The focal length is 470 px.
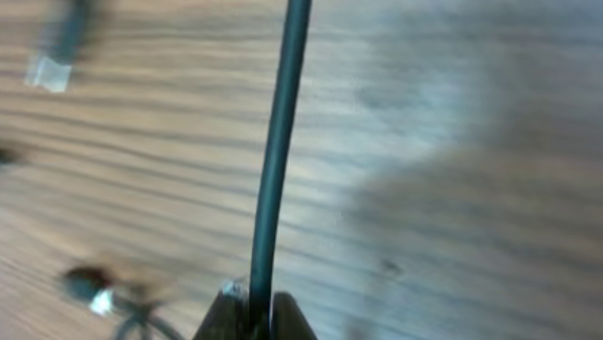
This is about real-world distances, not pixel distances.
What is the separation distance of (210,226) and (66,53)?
0.09 metres

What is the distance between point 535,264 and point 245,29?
0.11m

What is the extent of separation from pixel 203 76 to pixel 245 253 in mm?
63

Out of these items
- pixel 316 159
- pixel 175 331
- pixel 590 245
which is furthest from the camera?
pixel 175 331

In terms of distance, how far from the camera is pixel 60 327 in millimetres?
214

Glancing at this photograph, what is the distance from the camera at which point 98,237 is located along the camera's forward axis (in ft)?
0.64

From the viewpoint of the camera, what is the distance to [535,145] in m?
0.13

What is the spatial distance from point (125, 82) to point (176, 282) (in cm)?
7.9

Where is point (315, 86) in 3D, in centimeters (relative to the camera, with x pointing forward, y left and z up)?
(14.6, -0.4, 2.6)

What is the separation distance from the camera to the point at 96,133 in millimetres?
182

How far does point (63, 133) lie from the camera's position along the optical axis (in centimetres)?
18.9

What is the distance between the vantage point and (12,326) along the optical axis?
0.23 m

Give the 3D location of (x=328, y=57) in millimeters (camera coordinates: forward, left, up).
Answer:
(142, -8, 34)

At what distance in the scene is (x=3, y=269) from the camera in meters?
0.22

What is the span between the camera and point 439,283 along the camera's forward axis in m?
0.15

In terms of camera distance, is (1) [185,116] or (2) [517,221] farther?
(1) [185,116]

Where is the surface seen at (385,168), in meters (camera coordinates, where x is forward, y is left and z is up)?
(0.144, -0.025, 0.001)

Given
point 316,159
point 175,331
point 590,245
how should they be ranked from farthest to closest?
point 175,331, point 316,159, point 590,245

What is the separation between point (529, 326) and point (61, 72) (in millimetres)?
185

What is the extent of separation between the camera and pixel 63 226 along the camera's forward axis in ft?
0.66

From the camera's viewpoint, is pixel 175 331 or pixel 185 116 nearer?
pixel 185 116

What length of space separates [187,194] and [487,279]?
10.2 cm

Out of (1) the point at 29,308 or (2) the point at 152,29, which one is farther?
(1) the point at 29,308
